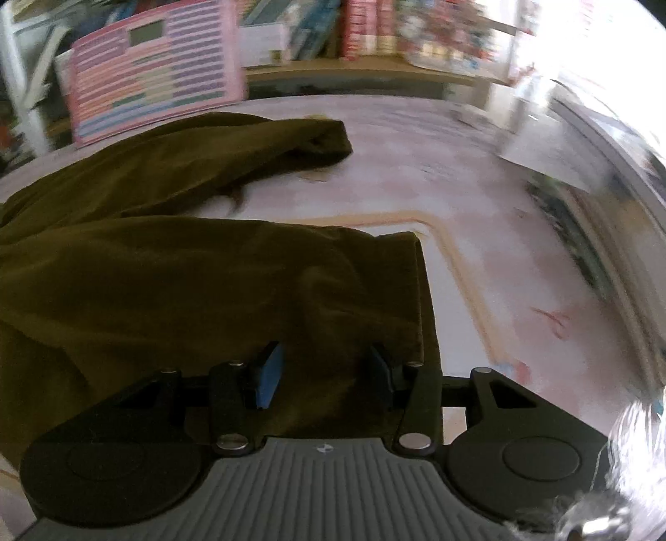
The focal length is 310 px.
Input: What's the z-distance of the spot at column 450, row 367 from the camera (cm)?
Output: ~16.1 centimetres.
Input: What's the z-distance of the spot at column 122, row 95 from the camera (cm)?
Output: ~36.2 centimetres.
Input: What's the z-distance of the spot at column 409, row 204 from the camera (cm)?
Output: ~25.0 centimetres.
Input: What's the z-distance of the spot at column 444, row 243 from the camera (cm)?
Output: ~22.2 centimetres.
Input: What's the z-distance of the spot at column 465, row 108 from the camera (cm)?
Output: ~36.3 centimetres.
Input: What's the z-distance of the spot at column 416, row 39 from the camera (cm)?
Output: ~39.3 centimetres.
